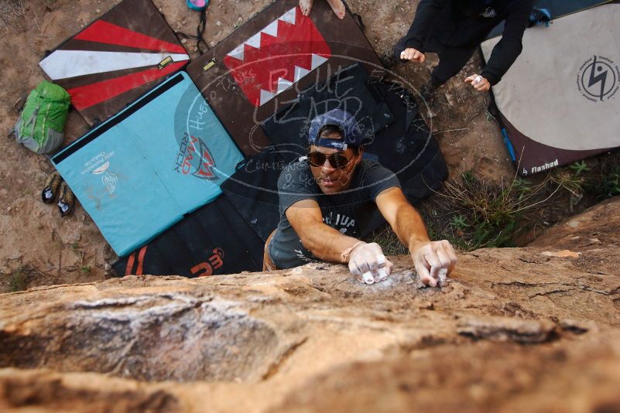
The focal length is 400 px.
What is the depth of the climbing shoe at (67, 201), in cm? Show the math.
Opposite edges: (67, 184), (62, 216)
Real size parallel to the image plane ≈ 32.6 cm
Size in the image = √((67 − 62)² + (216 − 184)²) = 32 px
Distance = focal length × real size / size in the image = 400 × 32.6 / 32 = 407.5 cm
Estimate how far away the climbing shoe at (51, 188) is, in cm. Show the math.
Opposite edges: (56, 171), (45, 203)
Real size parallel to the image plane ≈ 34.2 cm
Size in the image = √((56 − 45)² + (203 − 171)²) = 34 px
Distance = focal length × real size / size in the image = 400 × 34.2 / 34 = 402.4 cm
